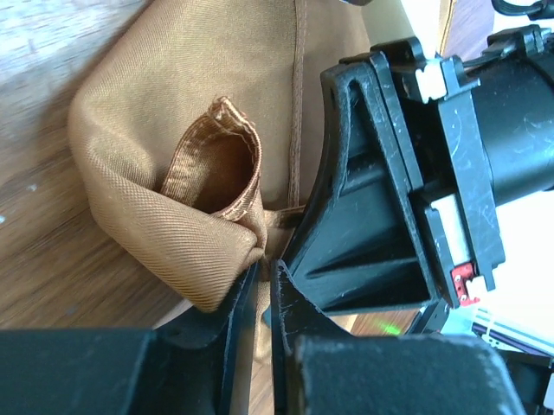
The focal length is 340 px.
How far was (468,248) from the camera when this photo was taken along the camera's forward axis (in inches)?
4.72

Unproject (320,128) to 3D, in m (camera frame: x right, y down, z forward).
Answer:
(0.020, -0.043, 0.177)

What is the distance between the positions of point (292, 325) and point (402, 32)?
0.327 feet

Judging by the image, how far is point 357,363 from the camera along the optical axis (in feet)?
0.12

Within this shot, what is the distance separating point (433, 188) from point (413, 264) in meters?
0.04

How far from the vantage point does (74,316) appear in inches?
4.50

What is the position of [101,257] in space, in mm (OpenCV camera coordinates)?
(-63, 16, 117)

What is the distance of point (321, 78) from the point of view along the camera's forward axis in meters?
0.12

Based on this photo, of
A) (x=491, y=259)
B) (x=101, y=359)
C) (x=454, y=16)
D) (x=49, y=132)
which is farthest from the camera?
(x=454, y=16)

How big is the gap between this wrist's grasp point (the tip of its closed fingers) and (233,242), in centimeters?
4.0

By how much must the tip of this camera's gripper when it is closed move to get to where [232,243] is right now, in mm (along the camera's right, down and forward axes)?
(-8, -14, -38)

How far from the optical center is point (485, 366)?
31 millimetres

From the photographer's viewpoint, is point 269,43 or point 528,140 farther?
point 269,43

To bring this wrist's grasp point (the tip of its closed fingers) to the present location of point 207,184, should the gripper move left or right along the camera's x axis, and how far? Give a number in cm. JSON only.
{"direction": "left", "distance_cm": 2.0}

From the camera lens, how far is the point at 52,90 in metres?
0.10

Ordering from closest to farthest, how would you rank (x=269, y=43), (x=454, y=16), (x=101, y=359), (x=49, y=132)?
(x=101, y=359) < (x=49, y=132) < (x=269, y=43) < (x=454, y=16)

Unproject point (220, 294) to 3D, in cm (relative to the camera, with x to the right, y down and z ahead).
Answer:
(-1.9, 2.5, 10.0)

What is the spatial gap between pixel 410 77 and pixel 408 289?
0.09 metres

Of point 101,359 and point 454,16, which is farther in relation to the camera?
point 454,16

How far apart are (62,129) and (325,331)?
0.308 ft

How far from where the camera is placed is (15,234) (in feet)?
0.32

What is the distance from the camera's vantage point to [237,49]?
138 millimetres

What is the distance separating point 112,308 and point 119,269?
0.01 meters

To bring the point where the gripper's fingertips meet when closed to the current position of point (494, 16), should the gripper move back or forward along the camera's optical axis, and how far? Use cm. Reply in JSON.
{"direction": "forward", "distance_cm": 22.5}

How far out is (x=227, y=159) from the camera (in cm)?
12.3

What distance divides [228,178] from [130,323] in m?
0.07
